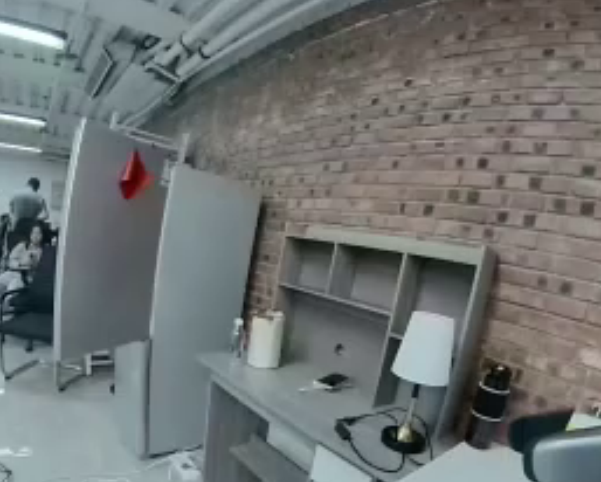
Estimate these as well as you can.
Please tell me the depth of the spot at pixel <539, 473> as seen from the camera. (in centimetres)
Close to 11.4 cm.
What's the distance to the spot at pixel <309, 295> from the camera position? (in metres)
About 1.594 m.
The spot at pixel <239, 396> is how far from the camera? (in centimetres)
It's about 117.2 cm away.
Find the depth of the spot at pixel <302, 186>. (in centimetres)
Roughly 182.6 cm.
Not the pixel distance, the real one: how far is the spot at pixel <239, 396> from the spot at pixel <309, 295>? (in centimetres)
Roughly 58.1 cm in a straight line.
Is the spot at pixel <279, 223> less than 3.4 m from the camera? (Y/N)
Y.
